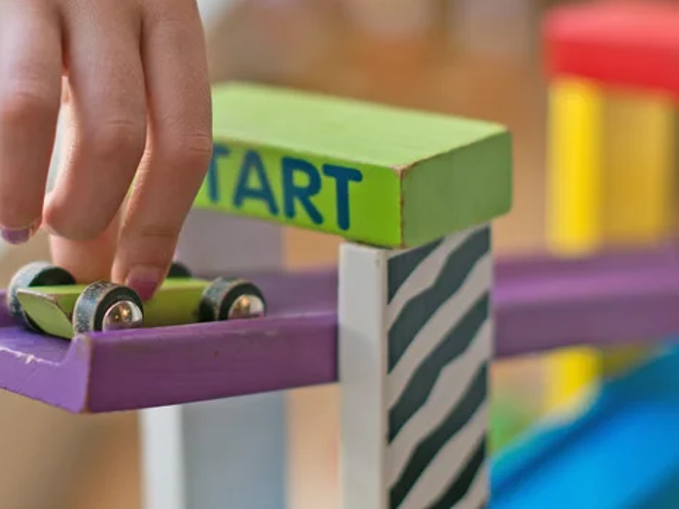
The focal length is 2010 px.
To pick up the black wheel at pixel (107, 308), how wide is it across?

1.2cm

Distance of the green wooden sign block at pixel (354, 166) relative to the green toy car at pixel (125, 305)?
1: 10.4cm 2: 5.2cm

2: 5.2cm

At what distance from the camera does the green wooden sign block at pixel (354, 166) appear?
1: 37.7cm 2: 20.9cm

1: 37.7cm

